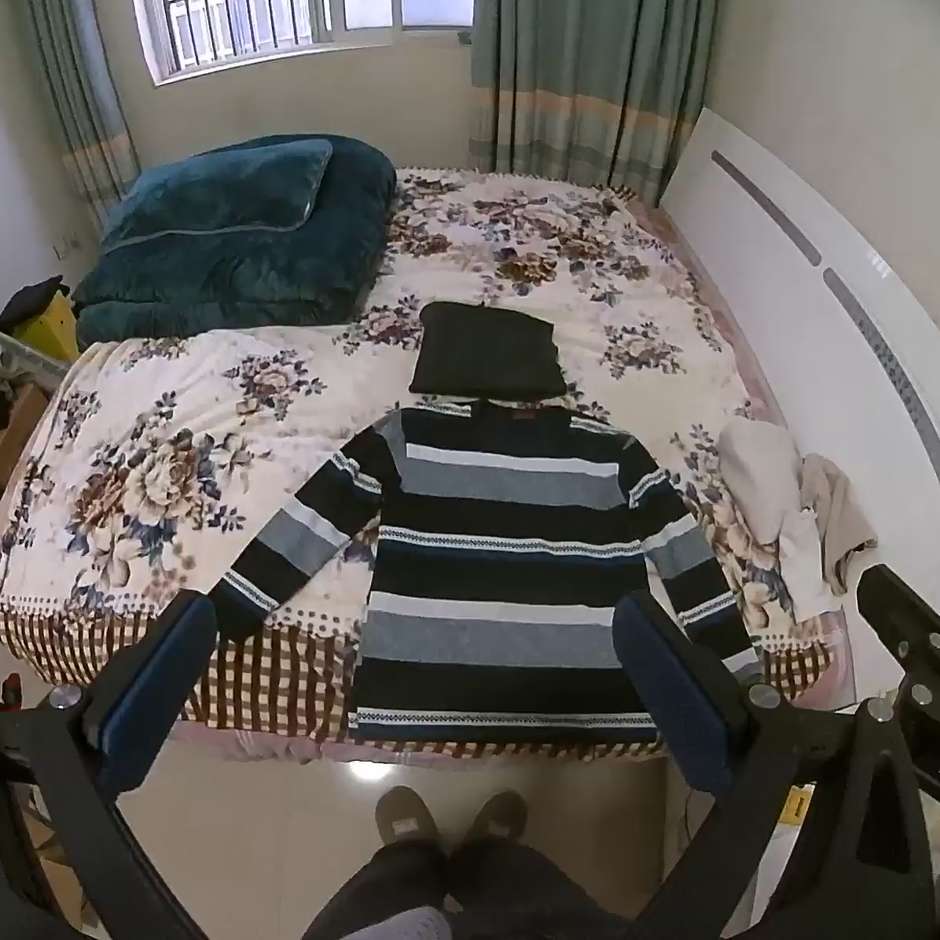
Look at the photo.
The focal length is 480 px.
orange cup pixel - No orange cup visible.
distance from camera to the bed near column 219, row 422 - 0.856 meters.
striped sweater position in the image - column 503, row 571
dark teal quilt position in the image - column 235, row 249
the folded black garment_width - 0.272 meters.
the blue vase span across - No blue vase visible.
